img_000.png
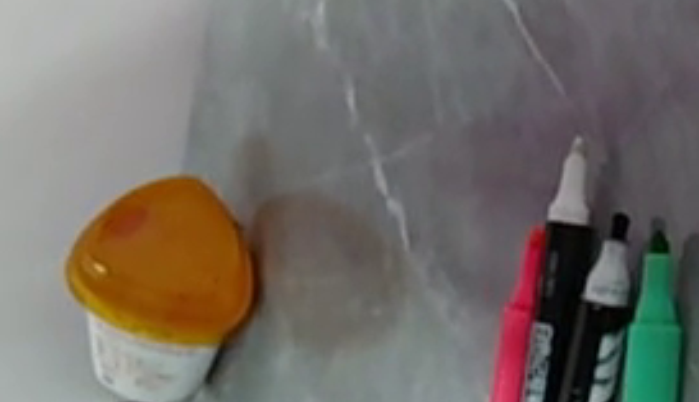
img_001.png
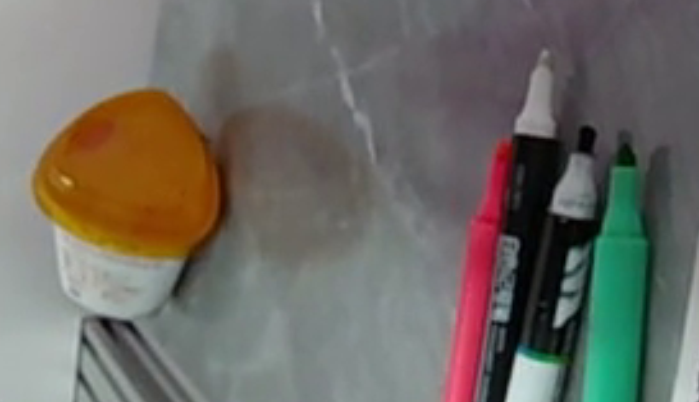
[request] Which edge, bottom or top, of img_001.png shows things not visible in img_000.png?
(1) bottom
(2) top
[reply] 1
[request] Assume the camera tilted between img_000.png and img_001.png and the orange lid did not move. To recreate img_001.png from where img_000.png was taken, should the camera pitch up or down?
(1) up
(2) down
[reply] 2
